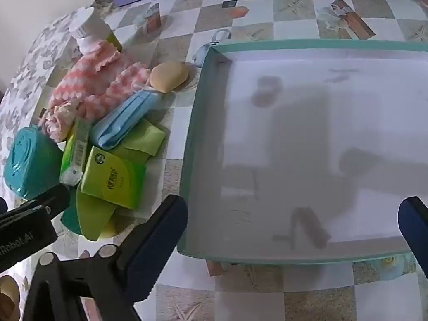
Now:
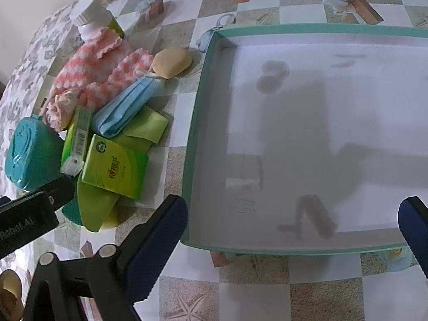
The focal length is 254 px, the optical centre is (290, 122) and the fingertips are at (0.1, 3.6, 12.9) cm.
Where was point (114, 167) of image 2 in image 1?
[112, 178]
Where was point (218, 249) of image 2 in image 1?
[214, 258]
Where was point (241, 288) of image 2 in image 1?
[236, 297]
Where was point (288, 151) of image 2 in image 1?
[282, 163]
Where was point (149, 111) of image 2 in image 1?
[147, 124]
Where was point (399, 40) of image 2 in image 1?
[392, 54]
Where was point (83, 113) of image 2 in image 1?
[82, 125]
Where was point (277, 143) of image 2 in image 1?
[272, 155]
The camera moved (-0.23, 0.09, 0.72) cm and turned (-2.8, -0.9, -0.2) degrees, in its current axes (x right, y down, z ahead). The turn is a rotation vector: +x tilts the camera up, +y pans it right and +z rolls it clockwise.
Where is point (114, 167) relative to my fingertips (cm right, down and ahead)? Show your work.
Same point in image 1: (112, 178)
Lens distortion: too large to triangulate
Estimated depth ≈ 19.5 cm
Right of the camera ≈ -16.7 cm
Down from the camera ≈ 4.2 cm
From the fingertips = (right, down, depth) - fingertips = (-16.7, 4.2, 19.5) - (0.1, 3.6, 12.9) = (-16.8, 0.6, 6.6) cm
Would the fingertips close on that exact spot? no
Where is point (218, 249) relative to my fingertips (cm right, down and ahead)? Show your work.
Same point in image 1: (214, 258)
Lens distortion: too large to triangulate
Estimated depth ≈ 17.3 cm
Right of the camera ≈ -5.6 cm
Down from the camera ≈ 9.8 cm
From the fingertips = (right, down, depth) - fingertips = (-5.6, 9.8, 17.3) - (0.1, 3.6, 12.9) = (-5.7, 6.2, 4.4) cm
Would the fingertips close on that exact spot? no
